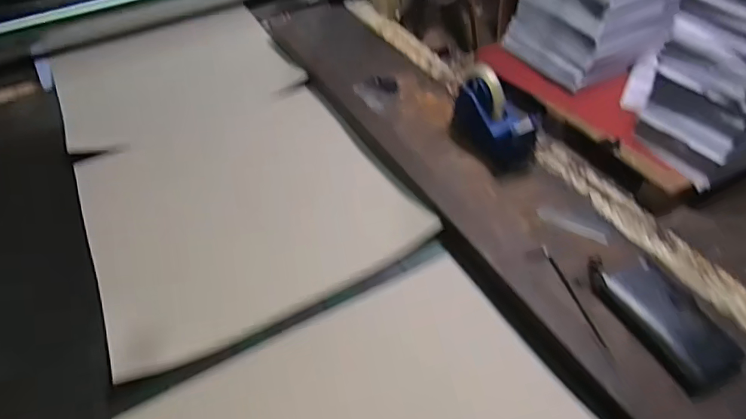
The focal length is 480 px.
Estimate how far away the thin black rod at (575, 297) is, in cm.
60.4
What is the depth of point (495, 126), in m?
0.742
